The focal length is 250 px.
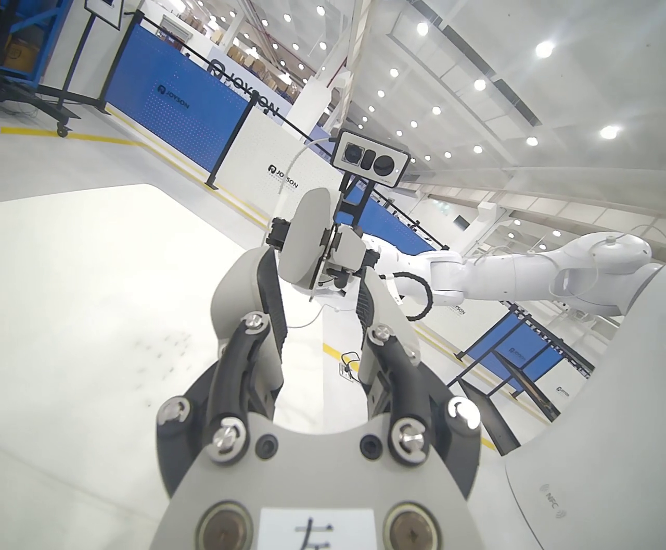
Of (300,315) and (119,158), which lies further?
(119,158)

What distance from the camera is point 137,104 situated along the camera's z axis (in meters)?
2.704

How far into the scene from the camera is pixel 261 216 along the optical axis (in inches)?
128.34

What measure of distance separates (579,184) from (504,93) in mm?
2056

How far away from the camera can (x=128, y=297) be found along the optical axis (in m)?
0.348

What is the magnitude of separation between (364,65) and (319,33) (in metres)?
1.188

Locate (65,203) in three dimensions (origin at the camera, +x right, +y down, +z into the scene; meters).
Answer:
(-0.440, -0.123, 0.394)

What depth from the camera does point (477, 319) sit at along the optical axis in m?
3.835

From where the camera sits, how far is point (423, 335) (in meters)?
3.874

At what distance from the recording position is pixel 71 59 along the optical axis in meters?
2.002

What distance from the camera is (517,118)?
12.842 ft

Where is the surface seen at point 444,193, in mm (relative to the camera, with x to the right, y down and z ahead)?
(3091, -2102, 6283)

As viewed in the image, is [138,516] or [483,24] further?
[483,24]

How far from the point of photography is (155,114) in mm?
2752

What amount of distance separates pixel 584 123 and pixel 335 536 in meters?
5.220

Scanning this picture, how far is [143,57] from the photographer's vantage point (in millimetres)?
2513

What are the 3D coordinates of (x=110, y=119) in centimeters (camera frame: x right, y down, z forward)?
(-239.1, -174.7, 259.3)

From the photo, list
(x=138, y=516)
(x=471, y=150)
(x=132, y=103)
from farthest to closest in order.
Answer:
(x=471, y=150), (x=132, y=103), (x=138, y=516)

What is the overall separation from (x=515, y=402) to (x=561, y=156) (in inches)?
172.54

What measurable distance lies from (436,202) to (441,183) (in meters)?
0.781

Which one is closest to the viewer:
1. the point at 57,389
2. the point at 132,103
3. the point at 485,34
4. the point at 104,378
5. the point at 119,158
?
the point at 57,389

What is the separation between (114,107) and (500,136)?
20.155ft

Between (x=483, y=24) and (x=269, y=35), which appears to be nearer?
(x=483, y=24)
